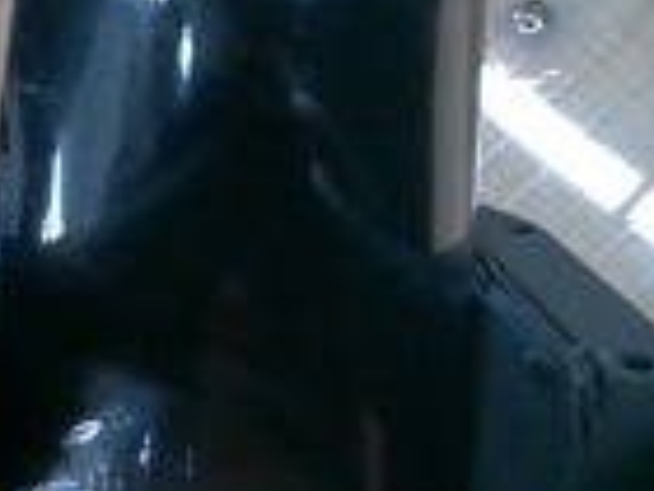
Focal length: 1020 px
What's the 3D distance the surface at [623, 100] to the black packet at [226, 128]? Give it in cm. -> About 17.5 centimeters.
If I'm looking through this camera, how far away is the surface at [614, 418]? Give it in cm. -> About 7.6 centimeters.
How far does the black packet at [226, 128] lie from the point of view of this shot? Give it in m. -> About 0.076 meters.
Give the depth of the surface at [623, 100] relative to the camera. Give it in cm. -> About 23.5 centimeters.
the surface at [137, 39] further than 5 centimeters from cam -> Yes.
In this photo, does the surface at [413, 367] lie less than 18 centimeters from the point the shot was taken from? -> Yes.
